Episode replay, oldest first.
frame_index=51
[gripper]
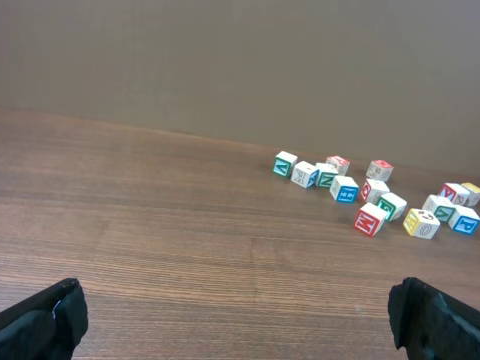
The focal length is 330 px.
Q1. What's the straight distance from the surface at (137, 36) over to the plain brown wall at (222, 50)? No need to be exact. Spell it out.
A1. One hundred forty millimetres.

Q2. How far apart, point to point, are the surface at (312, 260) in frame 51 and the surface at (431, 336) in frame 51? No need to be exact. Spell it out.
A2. Three hundred one millimetres.

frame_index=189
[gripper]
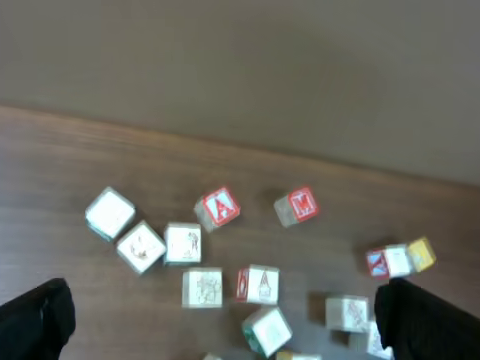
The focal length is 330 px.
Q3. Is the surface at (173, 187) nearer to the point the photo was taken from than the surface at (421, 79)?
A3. Nope.

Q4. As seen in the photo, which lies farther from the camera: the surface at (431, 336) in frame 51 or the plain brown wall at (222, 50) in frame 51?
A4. The plain brown wall at (222, 50) in frame 51.

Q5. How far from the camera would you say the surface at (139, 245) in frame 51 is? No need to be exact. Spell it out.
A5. Three hundred forty-five millimetres.

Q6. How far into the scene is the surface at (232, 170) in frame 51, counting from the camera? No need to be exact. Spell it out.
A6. Five hundred twenty-four millimetres.

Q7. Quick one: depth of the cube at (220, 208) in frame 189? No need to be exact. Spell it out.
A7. Three hundred eight millimetres.

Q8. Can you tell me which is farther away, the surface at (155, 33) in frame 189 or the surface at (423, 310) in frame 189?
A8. The surface at (155, 33) in frame 189.

